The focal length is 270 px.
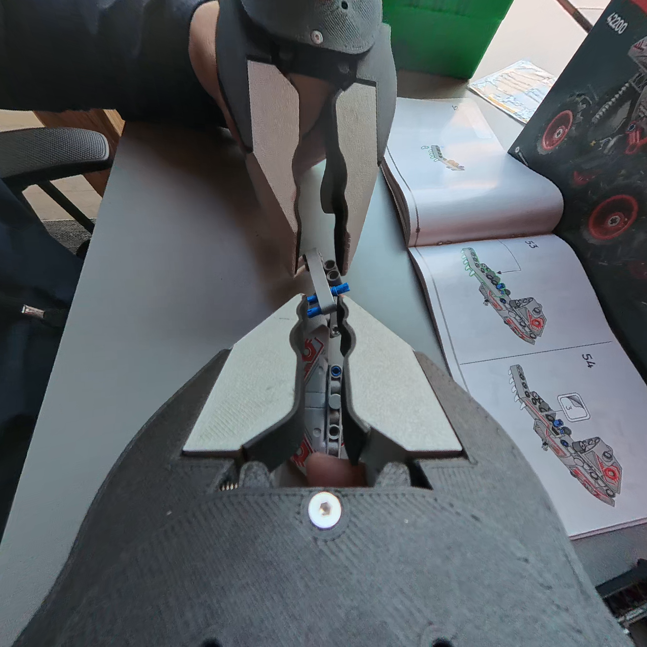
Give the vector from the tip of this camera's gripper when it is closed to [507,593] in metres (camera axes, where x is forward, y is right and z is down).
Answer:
(-0.112, 0.028, 0.054)

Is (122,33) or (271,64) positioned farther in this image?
(122,33)

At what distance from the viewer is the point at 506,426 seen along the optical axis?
0.536ft

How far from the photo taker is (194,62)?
0.199 m

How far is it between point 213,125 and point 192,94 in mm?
30

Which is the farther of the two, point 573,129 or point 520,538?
point 573,129

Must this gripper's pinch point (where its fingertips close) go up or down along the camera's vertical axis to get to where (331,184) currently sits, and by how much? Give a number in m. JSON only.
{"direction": "up", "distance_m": 0.079}

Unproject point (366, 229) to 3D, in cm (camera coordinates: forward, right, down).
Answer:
(22.2, 3.5, -7.6)

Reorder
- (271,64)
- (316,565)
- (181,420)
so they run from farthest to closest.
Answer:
(271,64), (181,420), (316,565)

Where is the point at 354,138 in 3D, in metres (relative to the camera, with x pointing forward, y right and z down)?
(0.148, 0.017, -0.101)

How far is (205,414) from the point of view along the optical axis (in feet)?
0.236

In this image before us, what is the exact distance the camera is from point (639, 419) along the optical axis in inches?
6.64

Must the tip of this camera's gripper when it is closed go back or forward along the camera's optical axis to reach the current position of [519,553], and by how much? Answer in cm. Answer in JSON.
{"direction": "back", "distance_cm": 10.8}

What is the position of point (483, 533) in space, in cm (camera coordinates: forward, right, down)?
(4.7, 2.8, 3.6)

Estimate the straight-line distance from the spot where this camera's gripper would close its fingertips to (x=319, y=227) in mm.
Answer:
94

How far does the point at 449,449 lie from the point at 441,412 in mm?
11

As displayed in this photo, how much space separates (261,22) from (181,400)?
167 mm

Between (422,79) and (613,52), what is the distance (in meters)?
0.192

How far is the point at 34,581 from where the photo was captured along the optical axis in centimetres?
12.7

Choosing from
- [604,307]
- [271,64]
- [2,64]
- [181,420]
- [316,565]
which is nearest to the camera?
[316,565]

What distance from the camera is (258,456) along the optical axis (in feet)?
0.214

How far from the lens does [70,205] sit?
2.530 feet

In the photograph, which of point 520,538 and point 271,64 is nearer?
point 520,538

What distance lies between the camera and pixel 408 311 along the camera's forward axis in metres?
0.194

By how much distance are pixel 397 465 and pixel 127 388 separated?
17.0cm

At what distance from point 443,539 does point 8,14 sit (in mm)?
411

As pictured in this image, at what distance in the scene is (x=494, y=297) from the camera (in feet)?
0.643
